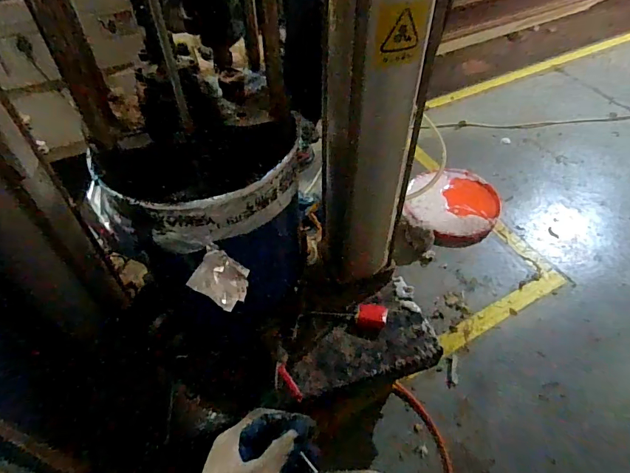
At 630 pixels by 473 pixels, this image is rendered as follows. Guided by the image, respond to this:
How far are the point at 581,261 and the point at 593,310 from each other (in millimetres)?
144

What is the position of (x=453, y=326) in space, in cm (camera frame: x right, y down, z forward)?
(34.5, 22.4, 104.6)

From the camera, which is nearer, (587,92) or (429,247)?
(429,247)

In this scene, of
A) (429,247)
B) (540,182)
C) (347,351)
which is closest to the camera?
(347,351)

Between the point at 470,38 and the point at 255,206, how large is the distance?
1.73m

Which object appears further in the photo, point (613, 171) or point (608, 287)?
point (613, 171)

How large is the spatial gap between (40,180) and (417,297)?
0.86 metres

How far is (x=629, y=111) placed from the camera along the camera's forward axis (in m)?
1.62

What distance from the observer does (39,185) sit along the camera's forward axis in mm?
543

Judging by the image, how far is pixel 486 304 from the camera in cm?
108.2

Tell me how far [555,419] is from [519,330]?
209 mm

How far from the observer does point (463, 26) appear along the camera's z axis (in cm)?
182.0

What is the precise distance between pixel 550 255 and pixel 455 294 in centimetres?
32.8

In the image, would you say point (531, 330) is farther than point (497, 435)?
Yes

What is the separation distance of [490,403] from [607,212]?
0.76 meters

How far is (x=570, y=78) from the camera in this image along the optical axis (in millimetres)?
1792

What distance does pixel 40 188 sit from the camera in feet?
1.80

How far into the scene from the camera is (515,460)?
2.821 feet

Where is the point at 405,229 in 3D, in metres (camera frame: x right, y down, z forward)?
(0.251, -0.019, 1.169)

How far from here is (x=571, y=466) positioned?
87.1 cm

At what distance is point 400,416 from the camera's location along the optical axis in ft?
2.98

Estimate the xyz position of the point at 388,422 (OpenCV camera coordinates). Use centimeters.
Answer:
(16.0, 40.1, 90.5)

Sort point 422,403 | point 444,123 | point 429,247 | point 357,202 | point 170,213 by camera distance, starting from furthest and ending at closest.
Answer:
point 444,123 → point 429,247 → point 422,403 → point 357,202 → point 170,213
